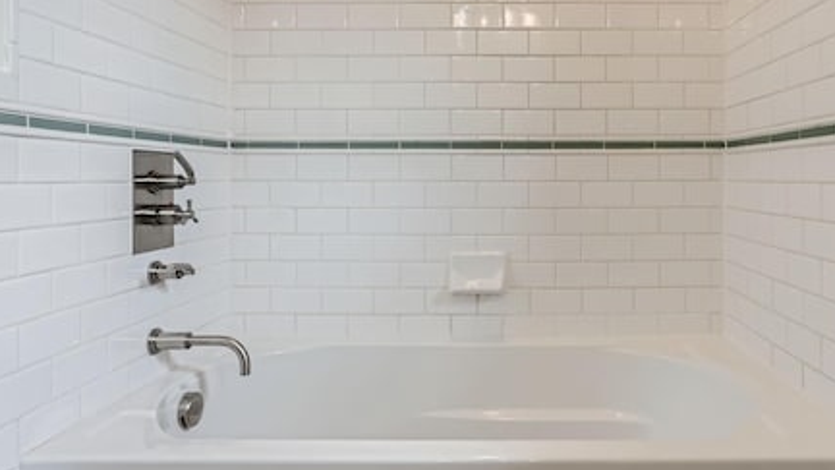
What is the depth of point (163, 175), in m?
1.726
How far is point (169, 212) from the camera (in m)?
1.729
